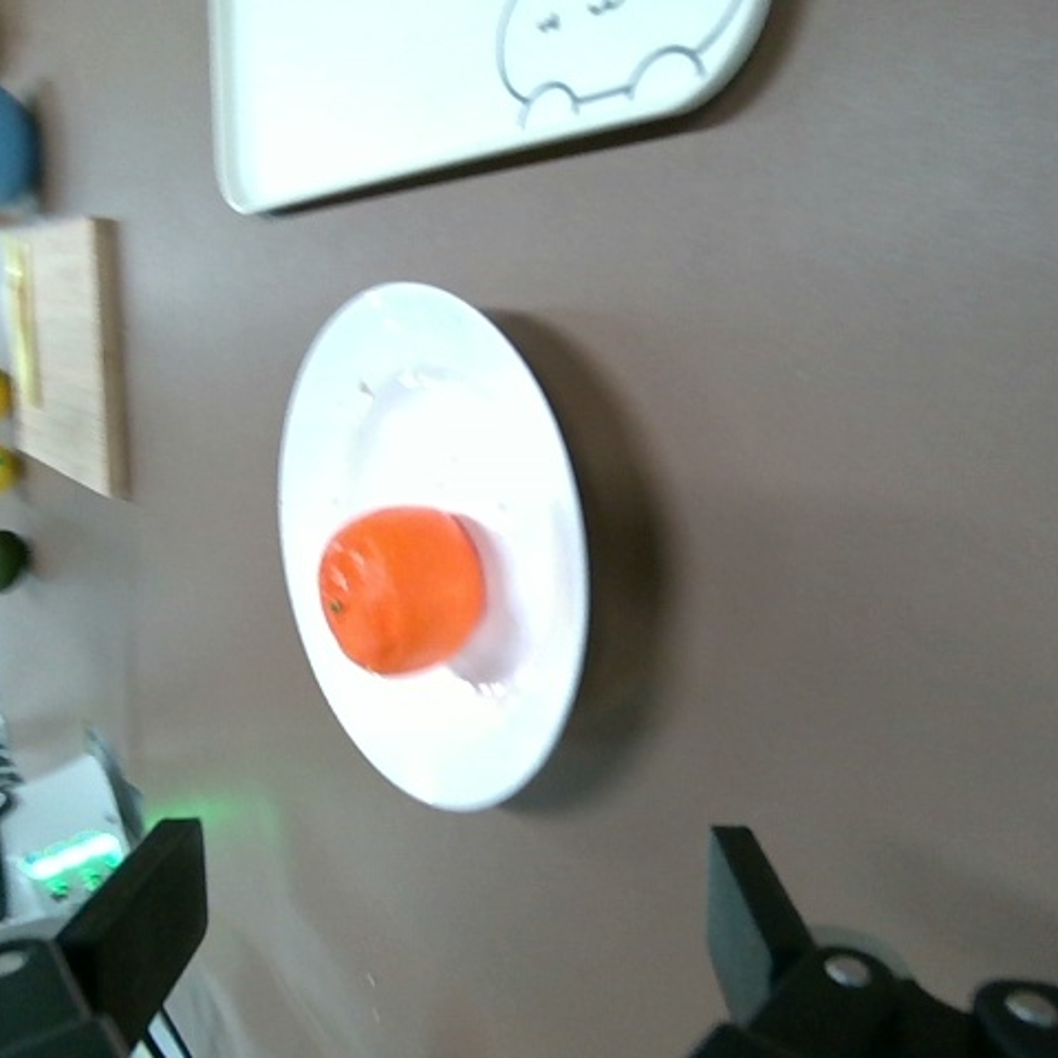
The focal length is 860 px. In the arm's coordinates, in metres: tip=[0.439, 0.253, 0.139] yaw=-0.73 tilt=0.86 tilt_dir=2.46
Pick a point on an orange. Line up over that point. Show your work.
Orange: at (400, 587)
Spot straight below the gripper: (841, 676)
Error right in the image ≈ -0.167 m
Error up in the image ≈ 0.009 m
Image right, in the arm's axes = (cos(yaw), sin(yaw)) = (cos(-0.73), sin(-0.73)) = (0.745, -0.667)
Image up, in the arm's axes = (-sin(yaw), cos(yaw)) = (0.667, 0.745)
Move = error right · image right + error up · image up = -0.167 · (0.745, -0.667) + 0.009 · (0.667, 0.745) = (-0.118, 0.118) m
Target = tip + move = (0.439, 0.253) + (-0.118, 0.118) = (0.321, 0.371) m
Distance to move = √((-0.118)² + 0.118²) = 0.167 m
Lined up before the move (within 0.02 m)? 0.167 ≥ 0.02, so no
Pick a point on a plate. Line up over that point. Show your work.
Plate: at (470, 397)
Spot straight below the gripper: (841, 676)
Error right in the image ≈ -0.169 m
Error up in the image ≈ 0.085 m
Image right, in the arm's axes = (cos(yaw), sin(yaw)) = (cos(-0.73), sin(-0.73)) = (0.745, -0.667)
Image up, in the arm's axes = (-sin(yaw), cos(yaw)) = (0.667, 0.745)
Move = error right · image right + error up · image up = -0.169 · (0.745, -0.667) + 0.085 · (0.667, 0.745) = (-0.069, 0.176) m
Target = tip + move = (0.439, 0.253) + (-0.069, 0.176) = (0.370, 0.429) m
Distance to move = √((-0.069)² + 0.176²) = 0.189 m
Lined up before the move (within 0.02 m)? 0.189 ≥ 0.02, so no
